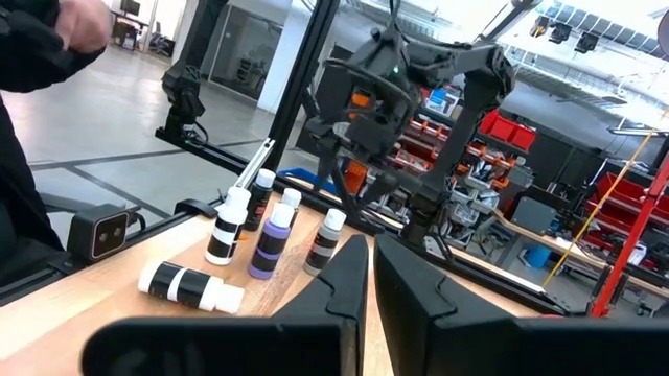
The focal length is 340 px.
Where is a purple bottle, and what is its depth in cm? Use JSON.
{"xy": [275, 234], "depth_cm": 41.8}
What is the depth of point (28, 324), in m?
0.263
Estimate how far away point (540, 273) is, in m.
3.514
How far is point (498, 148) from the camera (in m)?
2.149
